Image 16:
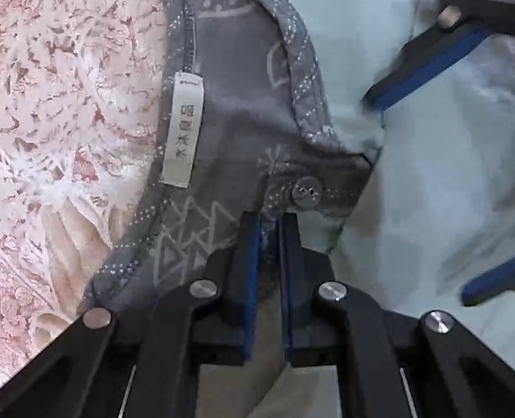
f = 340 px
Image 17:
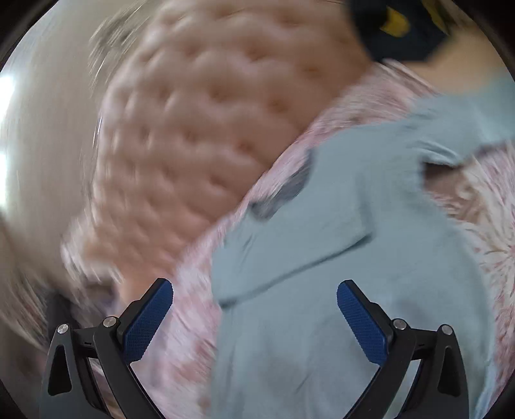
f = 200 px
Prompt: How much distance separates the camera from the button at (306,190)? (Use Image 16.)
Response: 0.139 m.

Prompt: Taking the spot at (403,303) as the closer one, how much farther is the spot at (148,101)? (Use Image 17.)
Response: 0.300 m.

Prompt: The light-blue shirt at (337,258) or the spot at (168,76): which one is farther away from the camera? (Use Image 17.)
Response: The spot at (168,76).

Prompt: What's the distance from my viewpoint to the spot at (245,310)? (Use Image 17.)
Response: 0.256 m.

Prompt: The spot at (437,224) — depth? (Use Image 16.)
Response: 0.140 m.

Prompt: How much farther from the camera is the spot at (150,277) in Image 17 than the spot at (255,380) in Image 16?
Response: 0.723 m.

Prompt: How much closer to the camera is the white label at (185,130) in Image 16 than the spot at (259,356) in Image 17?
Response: 0.060 m.

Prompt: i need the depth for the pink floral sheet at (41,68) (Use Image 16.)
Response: 0.133 m.

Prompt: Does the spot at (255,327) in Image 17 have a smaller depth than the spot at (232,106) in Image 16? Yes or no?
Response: No.

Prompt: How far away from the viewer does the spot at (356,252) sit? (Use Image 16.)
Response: 0.141 m.

